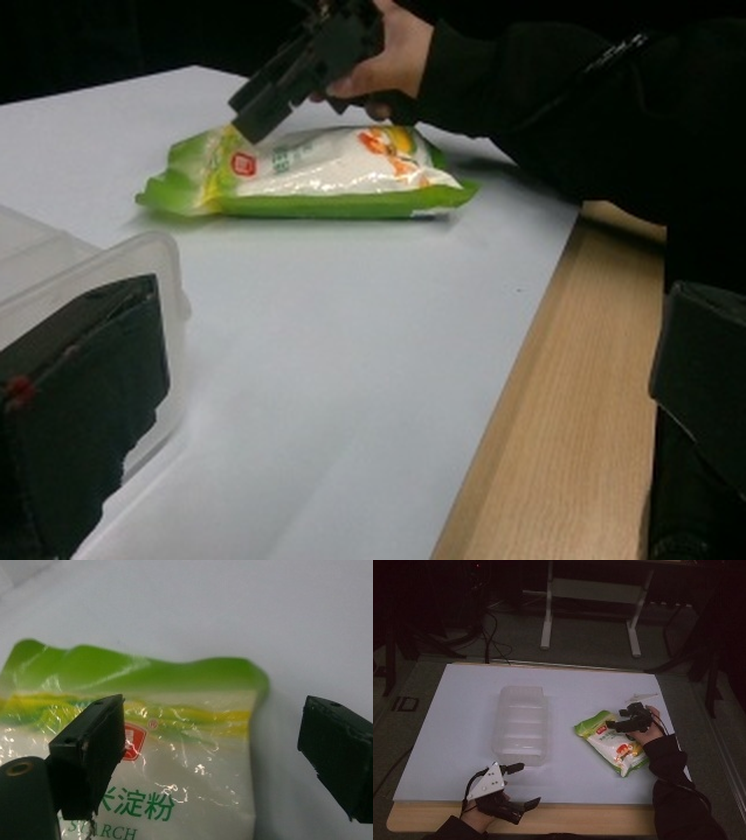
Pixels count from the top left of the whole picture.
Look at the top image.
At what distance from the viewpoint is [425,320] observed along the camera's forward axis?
0.875ft

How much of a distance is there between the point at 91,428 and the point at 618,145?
1.223 feet

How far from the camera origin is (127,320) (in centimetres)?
7.6

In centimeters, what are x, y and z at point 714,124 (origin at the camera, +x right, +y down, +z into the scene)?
(21.5, -9.8, 32.1)

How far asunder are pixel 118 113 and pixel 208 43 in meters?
1.071

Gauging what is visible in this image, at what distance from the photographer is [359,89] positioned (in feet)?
1.258

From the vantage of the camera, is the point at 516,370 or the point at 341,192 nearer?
the point at 516,370

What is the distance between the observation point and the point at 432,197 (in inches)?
13.49

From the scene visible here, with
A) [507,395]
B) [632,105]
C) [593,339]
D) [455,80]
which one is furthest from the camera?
[455,80]

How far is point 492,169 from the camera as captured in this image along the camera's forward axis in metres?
0.462

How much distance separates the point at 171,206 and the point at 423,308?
167 millimetres

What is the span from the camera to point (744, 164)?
323 millimetres

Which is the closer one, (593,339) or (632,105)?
(593,339)

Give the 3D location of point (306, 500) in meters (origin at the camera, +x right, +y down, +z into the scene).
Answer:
(-0.023, 0.077, 0.175)

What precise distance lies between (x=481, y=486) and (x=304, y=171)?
0.221m

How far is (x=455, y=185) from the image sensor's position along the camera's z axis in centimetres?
34.8

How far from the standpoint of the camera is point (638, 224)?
0.446m

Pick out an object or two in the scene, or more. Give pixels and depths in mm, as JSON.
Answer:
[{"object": "bag", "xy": [317, 176], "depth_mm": 331}]
